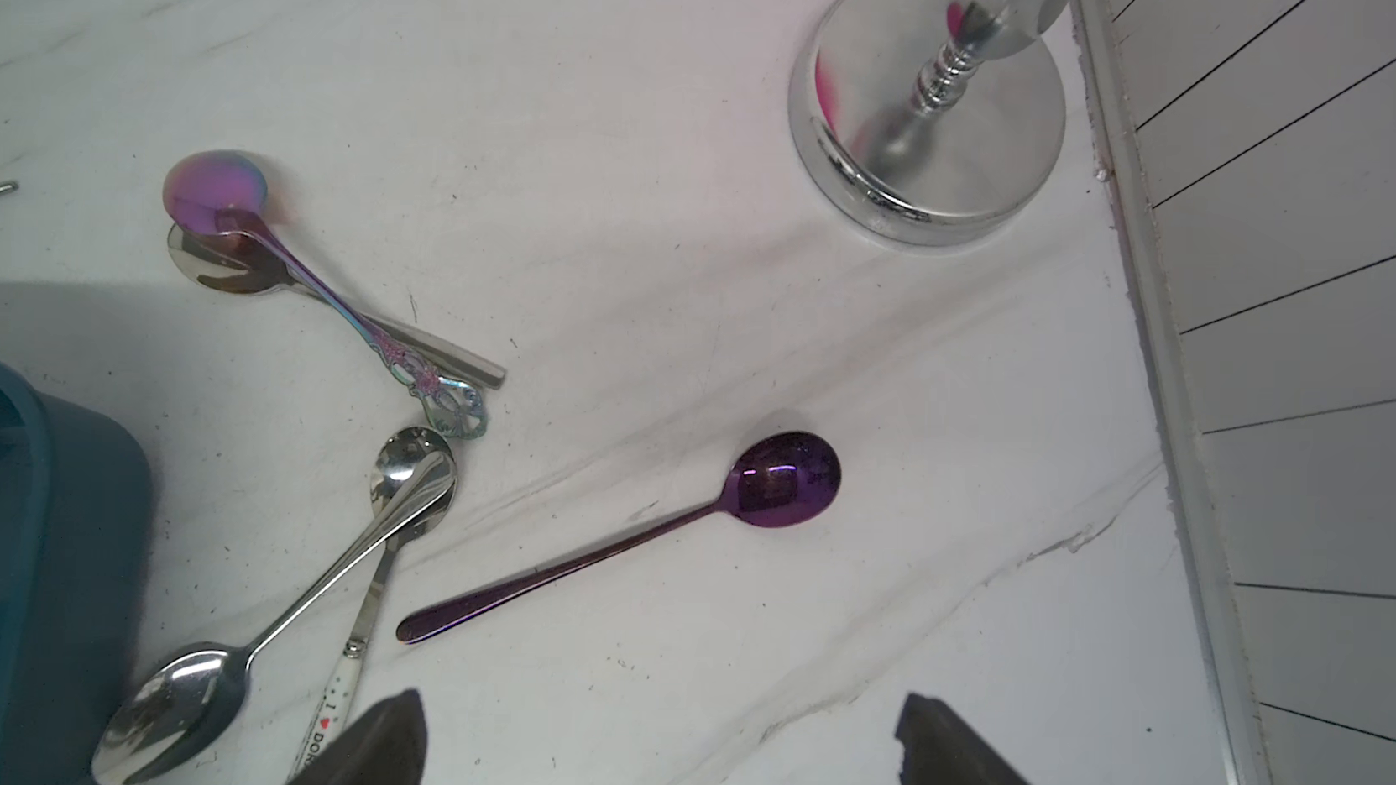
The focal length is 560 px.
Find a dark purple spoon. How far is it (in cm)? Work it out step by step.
Position in the image: (780, 486)
Edge pixels: (405, 642), (837, 457)
Size in pixels = √((837 - 405)² + (642 - 457)²) = 470 px
True size ≈ 20.6 cm
Depth = focal length · true size / size in pixels = 560 · 20.6 / 470 = 24.5 cm
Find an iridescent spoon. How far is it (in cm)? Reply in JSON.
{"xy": [215, 189], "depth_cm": 27.0}
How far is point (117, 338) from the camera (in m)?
0.268
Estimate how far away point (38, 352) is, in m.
0.264
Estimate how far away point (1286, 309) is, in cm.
29.5
